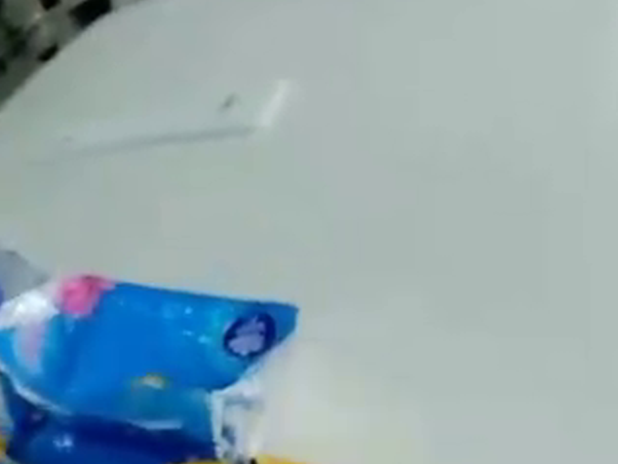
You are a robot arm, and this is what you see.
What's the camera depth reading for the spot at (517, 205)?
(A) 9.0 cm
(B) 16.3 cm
(B) 16.3 cm
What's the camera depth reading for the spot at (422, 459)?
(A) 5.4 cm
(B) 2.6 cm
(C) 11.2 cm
(C) 11.2 cm
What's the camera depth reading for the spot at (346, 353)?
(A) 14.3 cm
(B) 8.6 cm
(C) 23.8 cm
(A) 14.3 cm
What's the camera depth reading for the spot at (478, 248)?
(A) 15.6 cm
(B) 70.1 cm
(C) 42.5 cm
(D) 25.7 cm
(A) 15.6 cm
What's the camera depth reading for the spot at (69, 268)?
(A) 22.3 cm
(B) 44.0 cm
(A) 22.3 cm
